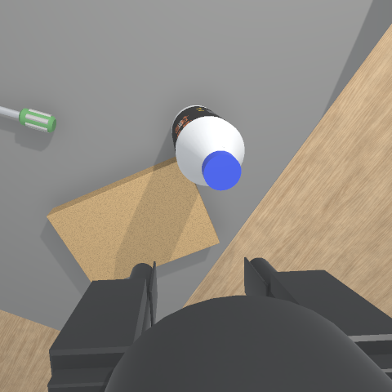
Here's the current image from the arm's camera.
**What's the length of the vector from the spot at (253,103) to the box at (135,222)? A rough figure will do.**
Best guess: 240 mm.

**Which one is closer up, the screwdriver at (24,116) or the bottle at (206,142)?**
The bottle is closest.

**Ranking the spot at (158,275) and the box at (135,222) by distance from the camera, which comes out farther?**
My answer is the spot at (158,275).

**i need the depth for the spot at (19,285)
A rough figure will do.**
476 mm from the camera.

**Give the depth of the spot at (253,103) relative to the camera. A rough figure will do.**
404 mm or so.

